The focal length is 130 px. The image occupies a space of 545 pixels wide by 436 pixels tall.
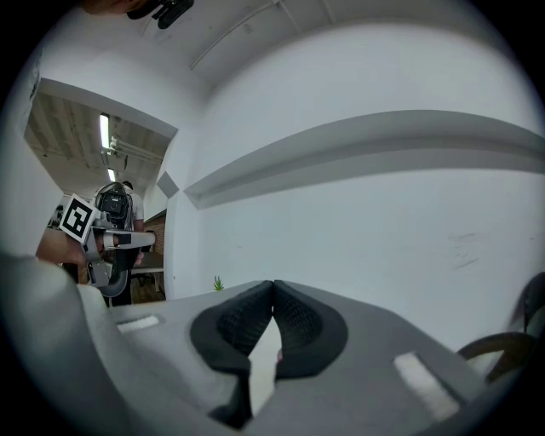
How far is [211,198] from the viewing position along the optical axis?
99.3 cm

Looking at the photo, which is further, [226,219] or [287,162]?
[226,219]

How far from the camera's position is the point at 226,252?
802 millimetres

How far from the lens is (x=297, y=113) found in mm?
453

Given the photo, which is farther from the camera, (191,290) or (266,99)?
(191,290)

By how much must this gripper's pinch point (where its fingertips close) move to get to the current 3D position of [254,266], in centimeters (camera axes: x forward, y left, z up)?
(56.0, 9.3, -21.5)

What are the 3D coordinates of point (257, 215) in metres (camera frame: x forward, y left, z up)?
(0.702, 0.083, 0.015)

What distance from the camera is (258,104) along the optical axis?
61.1 centimetres

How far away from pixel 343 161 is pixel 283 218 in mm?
381

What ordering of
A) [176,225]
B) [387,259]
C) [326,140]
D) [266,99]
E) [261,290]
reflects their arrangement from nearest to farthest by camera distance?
[261,290] < [387,259] < [326,140] < [266,99] < [176,225]

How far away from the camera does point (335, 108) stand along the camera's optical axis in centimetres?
36.7

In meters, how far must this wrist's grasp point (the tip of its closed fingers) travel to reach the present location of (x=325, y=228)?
0.455

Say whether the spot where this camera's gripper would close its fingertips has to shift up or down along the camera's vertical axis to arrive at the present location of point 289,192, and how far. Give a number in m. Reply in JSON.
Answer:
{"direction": "up", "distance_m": 0.174}

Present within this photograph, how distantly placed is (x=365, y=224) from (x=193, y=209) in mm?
1262

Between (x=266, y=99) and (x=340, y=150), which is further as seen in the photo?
(x=266, y=99)

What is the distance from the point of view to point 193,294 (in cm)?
94.8

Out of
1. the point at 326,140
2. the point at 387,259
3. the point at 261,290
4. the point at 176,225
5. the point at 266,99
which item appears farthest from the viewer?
the point at 176,225

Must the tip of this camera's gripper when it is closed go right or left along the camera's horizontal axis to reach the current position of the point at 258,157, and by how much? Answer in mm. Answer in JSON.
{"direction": "left", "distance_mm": 64}

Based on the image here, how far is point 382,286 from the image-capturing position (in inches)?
13.78

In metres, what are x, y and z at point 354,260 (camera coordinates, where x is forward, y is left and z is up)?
(0.424, -0.310, -0.161)

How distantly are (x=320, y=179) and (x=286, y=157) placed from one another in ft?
0.682

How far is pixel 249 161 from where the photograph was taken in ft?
2.095

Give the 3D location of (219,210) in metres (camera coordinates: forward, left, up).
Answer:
(0.907, 0.395, 0.051)

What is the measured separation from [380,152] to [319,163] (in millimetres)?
273

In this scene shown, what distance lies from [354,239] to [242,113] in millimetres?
941

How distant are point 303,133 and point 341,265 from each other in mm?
536

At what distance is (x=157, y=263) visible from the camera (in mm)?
1258
